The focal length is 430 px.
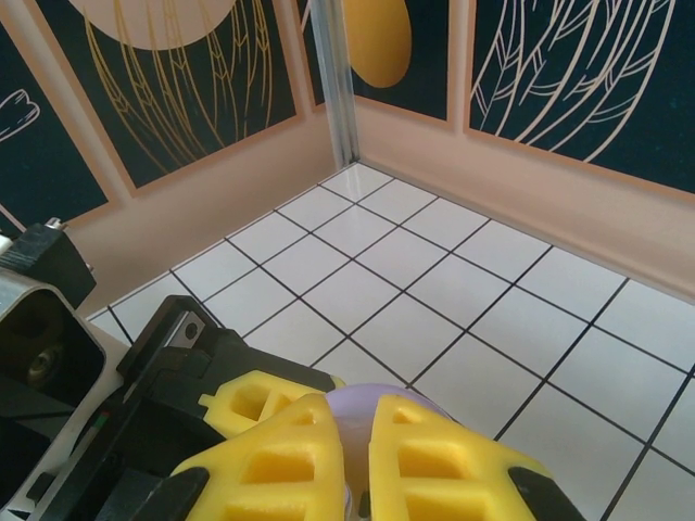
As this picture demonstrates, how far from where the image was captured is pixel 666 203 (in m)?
0.490

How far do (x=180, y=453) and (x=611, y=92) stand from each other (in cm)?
54.5

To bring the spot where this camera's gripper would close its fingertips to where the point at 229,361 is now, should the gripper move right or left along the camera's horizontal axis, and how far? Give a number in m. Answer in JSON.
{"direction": "left", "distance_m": 0.039}

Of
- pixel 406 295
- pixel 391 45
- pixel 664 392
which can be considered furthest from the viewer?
pixel 391 45

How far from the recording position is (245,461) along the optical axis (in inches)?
2.66

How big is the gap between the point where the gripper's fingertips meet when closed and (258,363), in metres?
0.051

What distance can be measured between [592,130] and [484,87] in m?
0.155

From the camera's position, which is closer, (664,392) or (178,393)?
(178,393)

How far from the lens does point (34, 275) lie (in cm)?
9.7

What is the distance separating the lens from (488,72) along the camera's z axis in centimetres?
57.3

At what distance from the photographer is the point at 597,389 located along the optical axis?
0.433m

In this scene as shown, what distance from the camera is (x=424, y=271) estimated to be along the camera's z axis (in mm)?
591

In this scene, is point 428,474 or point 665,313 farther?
point 665,313

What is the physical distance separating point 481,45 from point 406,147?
0.773 feet

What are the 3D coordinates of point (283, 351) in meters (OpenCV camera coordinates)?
(-0.077, 0.105, 0.523)

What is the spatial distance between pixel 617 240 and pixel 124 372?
604 millimetres

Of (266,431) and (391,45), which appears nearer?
(266,431)

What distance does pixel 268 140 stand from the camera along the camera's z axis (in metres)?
0.766

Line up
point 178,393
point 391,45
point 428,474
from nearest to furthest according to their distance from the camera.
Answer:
1. point 428,474
2. point 178,393
3. point 391,45

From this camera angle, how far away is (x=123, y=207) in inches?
25.43

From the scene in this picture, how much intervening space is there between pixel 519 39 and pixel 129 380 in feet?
1.859

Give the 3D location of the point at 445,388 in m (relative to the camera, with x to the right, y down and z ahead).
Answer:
(0.105, 0.131, 0.457)

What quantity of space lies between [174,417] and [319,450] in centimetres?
8.2

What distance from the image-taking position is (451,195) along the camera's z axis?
0.722 metres

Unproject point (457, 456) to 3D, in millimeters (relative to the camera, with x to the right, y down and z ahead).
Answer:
(18, 31, 70)

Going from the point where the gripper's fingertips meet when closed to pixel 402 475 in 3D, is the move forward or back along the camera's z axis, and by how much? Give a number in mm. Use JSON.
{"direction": "back", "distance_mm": 31}

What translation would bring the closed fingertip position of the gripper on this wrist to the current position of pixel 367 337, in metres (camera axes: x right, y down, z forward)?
(0.023, 0.053, 0.428)
